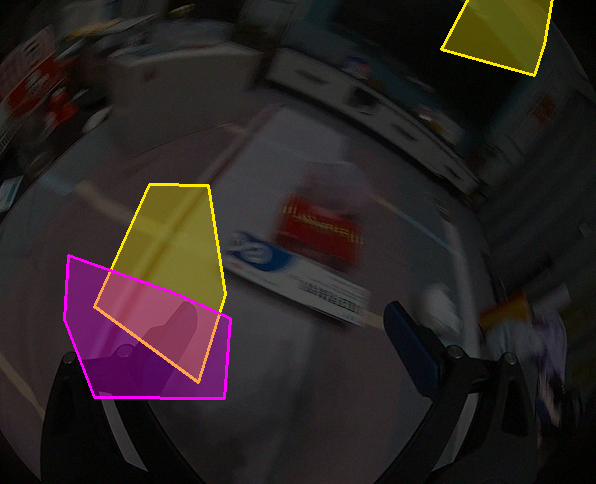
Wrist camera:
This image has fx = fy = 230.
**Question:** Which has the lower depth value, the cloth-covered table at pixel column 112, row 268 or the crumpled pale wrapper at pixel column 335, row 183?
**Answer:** The cloth-covered table

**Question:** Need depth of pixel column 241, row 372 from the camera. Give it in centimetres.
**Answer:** 15.2 centimeters

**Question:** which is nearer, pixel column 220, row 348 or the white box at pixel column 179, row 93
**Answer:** Pixel column 220, row 348

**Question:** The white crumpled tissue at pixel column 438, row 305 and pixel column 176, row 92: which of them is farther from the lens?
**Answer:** The white crumpled tissue at pixel column 438, row 305

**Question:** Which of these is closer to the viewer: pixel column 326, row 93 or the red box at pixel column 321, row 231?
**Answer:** The red box at pixel column 321, row 231

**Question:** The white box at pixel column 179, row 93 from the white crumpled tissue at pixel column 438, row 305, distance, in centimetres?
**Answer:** 39.1 centimeters

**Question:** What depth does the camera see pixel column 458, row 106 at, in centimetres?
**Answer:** 135.4 centimeters

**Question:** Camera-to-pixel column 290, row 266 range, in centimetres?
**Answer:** 19.6 centimeters

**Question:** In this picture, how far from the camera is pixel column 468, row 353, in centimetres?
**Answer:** 25.4 centimeters

